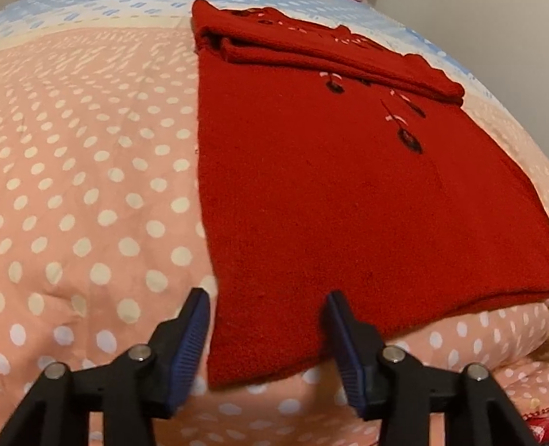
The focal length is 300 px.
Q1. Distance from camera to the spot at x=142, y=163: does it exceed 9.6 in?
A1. No.

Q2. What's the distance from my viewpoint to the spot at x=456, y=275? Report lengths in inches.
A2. 5.8 in.

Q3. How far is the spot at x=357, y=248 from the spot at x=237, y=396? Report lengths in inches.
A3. 3.5 in.

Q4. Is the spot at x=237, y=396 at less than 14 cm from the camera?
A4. Yes.

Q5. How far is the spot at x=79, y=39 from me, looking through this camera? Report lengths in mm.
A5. 264 mm.

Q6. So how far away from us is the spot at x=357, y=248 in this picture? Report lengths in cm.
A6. 14.4 cm.

